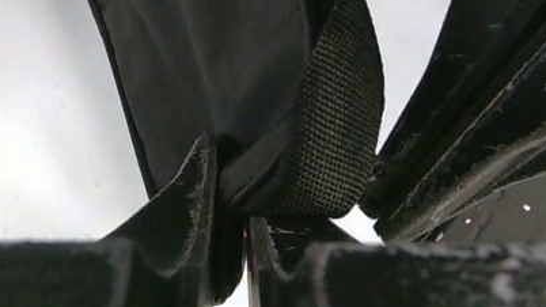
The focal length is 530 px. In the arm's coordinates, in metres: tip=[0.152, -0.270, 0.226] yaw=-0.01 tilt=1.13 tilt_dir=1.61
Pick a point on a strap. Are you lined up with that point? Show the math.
Strap: at (319, 175)
Where the gripper would land if lowered vertically: (270, 194)
Error right in the picture ≈ 0.022 m
Error up in the picture ≈ -0.010 m, after correcting for the viewing angle (in raw pixels, the point is above the landing spot)
Picture right, in the arm's axes = (cos(yaw), sin(yaw)) = (cos(-0.01), sin(-0.01)) = (1.000, -0.010)
Picture up, in the arm's axes = (-sin(yaw), cos(yaw)) = (0.010, 1.000)
Move = error right · picture right + error up · picture up = 0.022 · (1.000, -0.010) + (-0.010) · (0.010, 1.000) = (0.022, -0.010) m
Target = tip + move = (0.152, -0.270) + (0.022, -0.010) = (0.174, -0.280) m
Length of the move = √(0.022² + (-0.010)²) = 0.024 m
Lined up (within 0.02 m)? 0.024 ≥ 0.02, so no
